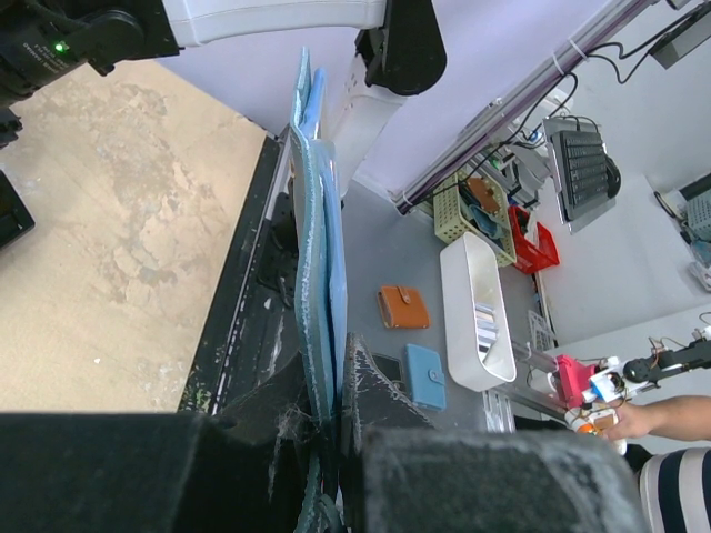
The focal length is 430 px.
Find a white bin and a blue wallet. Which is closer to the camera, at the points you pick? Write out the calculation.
White bin: pixel (470, 269), depth ≈ 88.4 cm
Blue wallet: pixel (428, 383), depth ≈ 73.2 cm
Comparison: 73.2 < 88.4
Closer to the camera: blue wallet
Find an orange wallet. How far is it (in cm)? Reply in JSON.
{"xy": [403, 310], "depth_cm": 78.4}
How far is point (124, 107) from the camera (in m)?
0.652
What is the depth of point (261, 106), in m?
0.852
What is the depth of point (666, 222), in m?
2.621
